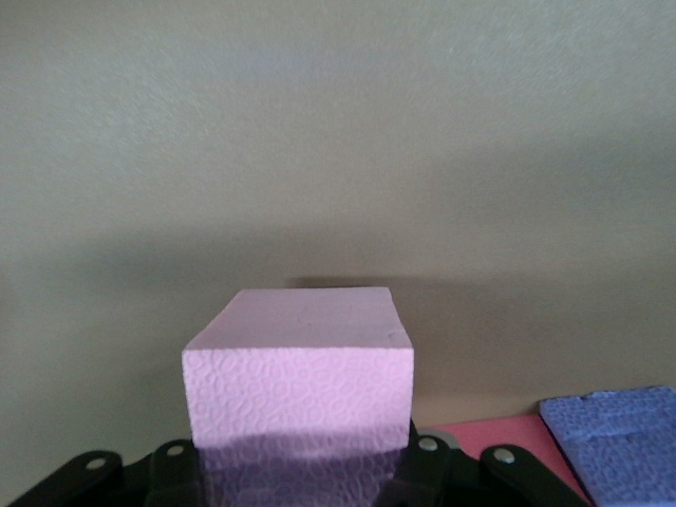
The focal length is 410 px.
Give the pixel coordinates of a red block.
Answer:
(518, 431)

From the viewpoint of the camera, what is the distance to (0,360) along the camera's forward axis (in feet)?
0.741

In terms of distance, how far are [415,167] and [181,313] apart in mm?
134

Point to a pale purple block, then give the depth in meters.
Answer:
(298,370), 0.106 meters

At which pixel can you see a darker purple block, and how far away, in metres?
[618, 438], 0.170 metres

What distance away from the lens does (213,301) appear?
0.661ft

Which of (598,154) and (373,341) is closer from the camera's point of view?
(373,341)

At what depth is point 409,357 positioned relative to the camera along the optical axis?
0.346 feet

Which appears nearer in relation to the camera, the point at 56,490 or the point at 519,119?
the point at 56,490

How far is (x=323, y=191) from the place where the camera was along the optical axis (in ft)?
0.595

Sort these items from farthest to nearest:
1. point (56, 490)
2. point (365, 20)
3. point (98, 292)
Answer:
point (98, 292), point (365, 20), point (56, 490)

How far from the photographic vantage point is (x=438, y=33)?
160 millimetres

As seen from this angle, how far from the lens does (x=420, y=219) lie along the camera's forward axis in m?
0.180

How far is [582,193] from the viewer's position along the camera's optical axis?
17.0cm

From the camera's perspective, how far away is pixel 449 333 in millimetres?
194

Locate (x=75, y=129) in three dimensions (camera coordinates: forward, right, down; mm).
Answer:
(186, -122, -58)

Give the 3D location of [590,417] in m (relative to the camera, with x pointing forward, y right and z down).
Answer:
(0.183, 0.113, 0.073)

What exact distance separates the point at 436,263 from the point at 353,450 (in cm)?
9.8

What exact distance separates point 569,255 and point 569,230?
0.43 inches

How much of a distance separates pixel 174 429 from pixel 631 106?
26.8cm
